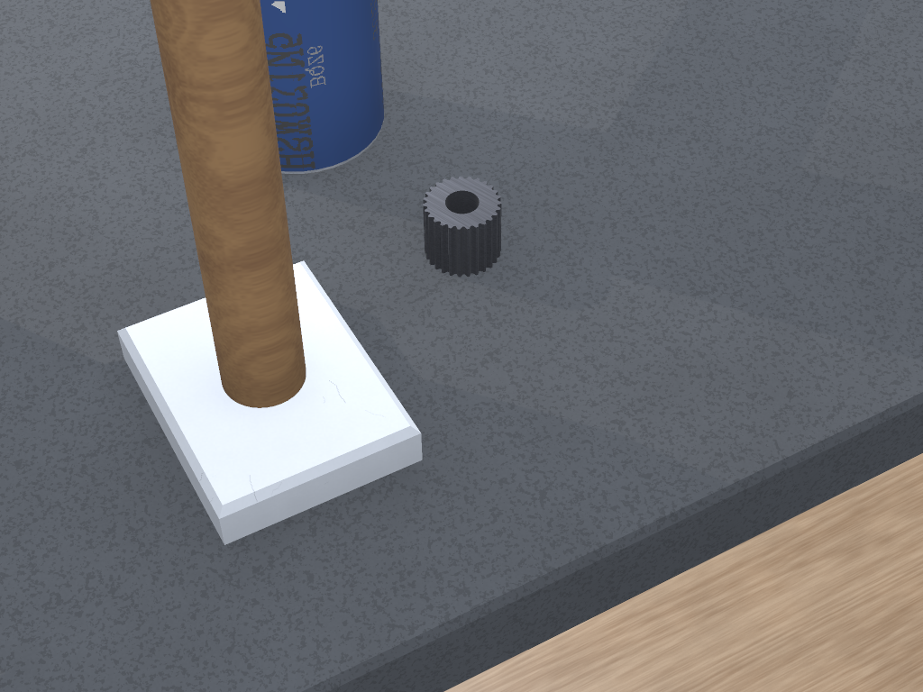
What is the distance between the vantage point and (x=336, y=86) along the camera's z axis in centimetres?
46.2

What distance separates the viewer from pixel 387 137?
1.635 feet

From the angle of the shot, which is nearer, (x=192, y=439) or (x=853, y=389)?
(x=192, y=439)

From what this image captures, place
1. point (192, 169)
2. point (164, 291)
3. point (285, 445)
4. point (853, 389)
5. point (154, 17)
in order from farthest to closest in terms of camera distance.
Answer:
point (164, 291), point (853, 389), point (285, 445), point (192, 169), point (154, 17)

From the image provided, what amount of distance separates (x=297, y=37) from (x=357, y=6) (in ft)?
0.065

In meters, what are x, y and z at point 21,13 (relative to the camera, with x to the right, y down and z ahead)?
(-0.152, -0.115, 0.544)

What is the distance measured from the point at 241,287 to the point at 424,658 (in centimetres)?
10.0

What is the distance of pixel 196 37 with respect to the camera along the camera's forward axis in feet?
1.043

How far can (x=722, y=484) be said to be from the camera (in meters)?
0.405

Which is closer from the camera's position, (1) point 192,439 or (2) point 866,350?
(1) point 192,439

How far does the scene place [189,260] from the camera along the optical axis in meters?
0.462

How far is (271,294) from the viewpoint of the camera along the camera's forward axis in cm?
37.6

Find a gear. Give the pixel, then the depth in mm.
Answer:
(462, 225), 443 mm

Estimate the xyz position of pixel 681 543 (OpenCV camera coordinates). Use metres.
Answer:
(0.057, 0.051, 0.409)

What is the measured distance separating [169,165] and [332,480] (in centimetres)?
14.3

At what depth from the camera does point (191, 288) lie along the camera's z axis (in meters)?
0.454

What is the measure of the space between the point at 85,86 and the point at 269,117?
196mm

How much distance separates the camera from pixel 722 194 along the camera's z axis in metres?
0.479
